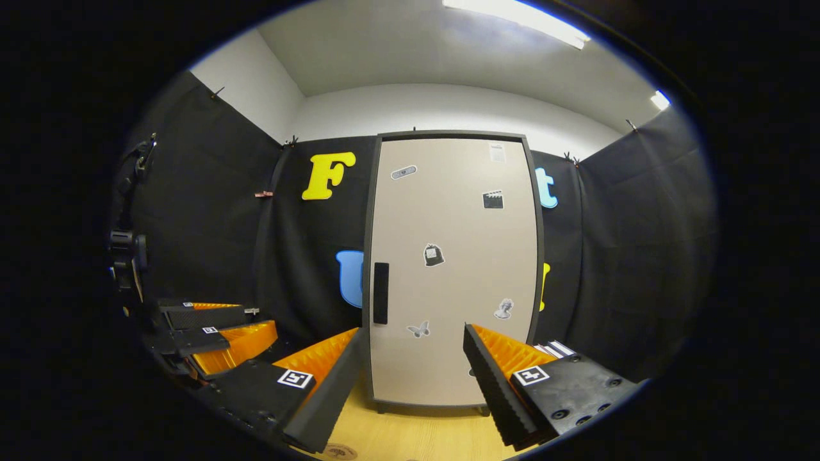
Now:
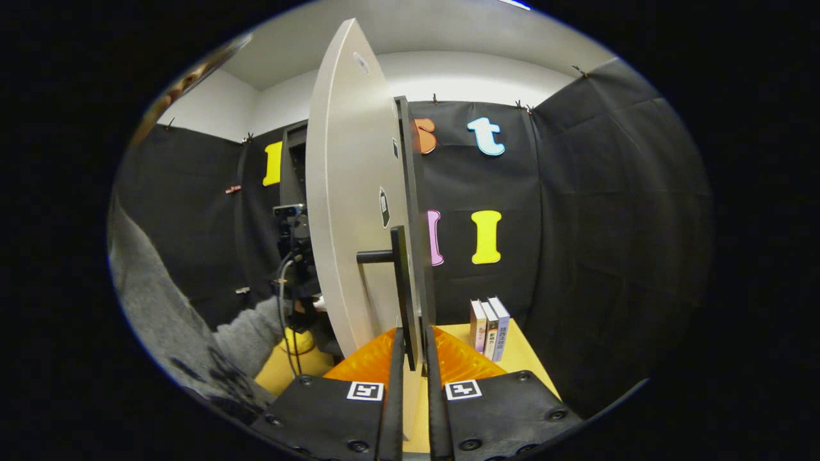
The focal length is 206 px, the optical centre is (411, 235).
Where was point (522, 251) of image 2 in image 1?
[562, 301]
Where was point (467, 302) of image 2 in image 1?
hidden
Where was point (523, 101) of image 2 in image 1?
[571, 153]
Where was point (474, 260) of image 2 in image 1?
hidden
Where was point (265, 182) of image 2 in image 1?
[305, 195]
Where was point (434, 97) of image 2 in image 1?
hidden
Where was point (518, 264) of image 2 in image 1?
[557, 313]
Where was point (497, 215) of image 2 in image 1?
[547, 267]
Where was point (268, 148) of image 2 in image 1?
[314, 158]
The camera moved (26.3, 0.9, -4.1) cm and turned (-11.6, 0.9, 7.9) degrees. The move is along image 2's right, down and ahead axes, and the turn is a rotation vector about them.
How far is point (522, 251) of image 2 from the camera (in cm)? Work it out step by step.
Match in image 1: (562, 301)
Lens distortion: too large to triangulate
Depth by eye ~ 94.7 cm
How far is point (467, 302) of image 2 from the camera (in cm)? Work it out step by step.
Match in image 1: hidden, so can't triangulate
Depth by eye ~ 98.6 cm
